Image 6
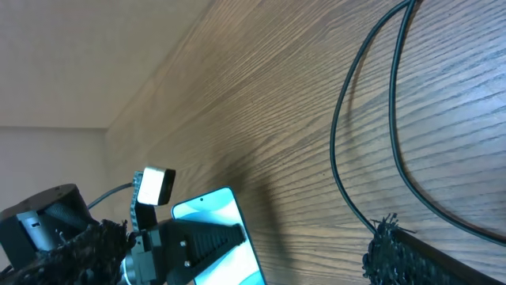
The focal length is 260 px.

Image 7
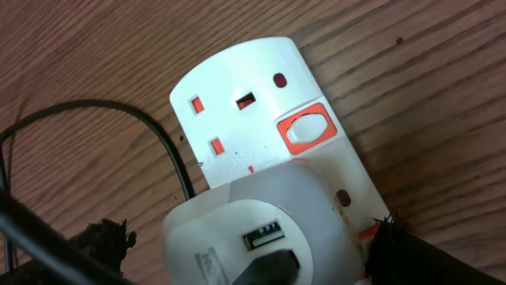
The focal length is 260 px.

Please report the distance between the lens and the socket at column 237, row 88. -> 11.6 cm.
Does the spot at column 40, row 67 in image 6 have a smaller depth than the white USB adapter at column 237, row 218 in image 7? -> No.
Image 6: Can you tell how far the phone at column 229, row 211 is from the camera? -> 28.9 cm.
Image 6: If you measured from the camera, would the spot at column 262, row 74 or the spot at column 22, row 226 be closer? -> The spot at column 22, row 226.
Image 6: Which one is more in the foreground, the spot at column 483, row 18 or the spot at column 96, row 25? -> The spot at column 483, row 18.
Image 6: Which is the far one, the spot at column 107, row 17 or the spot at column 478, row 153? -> The spot at column 107, row 17.
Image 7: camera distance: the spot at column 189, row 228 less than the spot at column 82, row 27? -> Yes.
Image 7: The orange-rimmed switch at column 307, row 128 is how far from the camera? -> 10.7 cm.
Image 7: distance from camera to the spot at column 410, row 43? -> 11.5 cm.
